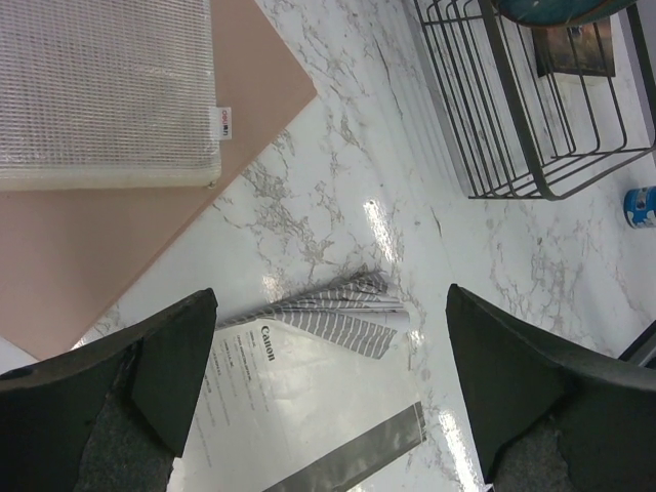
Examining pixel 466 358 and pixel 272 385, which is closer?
pixel 466 358

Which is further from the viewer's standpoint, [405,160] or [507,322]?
[405,160]

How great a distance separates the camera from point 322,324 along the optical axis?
0.34 metres

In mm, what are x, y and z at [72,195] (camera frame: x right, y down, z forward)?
(-179, -36, 271)

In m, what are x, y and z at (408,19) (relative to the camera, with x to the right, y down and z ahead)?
(0.081, -0.248, 0.435)

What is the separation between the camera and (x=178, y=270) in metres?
0.31

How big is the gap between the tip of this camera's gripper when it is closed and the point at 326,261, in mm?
223

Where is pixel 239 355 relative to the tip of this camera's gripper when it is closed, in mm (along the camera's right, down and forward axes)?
(-73, 66, 166)

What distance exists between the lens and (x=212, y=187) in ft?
1.03

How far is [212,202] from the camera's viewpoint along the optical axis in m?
0.33

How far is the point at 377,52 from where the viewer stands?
412 millimetres

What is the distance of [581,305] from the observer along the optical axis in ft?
1.84

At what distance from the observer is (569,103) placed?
57.2cm

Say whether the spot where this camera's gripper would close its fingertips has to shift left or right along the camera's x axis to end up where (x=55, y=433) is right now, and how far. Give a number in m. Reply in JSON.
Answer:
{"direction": "left", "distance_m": 0.044}

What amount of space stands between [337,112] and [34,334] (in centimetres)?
30.2

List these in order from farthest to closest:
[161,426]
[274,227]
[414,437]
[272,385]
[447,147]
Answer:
[447,147] > [414,437] > [274,227] > [272,385] > [161,426]

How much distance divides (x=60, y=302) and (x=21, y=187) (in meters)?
0.08

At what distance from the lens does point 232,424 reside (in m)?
0.31

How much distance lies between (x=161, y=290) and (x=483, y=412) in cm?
25.8

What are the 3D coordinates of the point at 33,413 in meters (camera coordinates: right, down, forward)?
(-0.045, 0.025, 0.060)

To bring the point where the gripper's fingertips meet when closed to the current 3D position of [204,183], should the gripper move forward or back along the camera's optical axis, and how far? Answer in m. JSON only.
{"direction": "forward", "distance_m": 0.160}

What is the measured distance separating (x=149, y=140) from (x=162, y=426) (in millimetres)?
242

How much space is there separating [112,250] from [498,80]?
0.47 m

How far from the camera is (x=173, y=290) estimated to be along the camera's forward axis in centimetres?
30.8

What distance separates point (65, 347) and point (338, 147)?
0.28 m

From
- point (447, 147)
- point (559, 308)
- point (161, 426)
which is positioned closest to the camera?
point (161, 426)

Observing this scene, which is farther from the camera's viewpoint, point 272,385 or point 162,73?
point 272,385
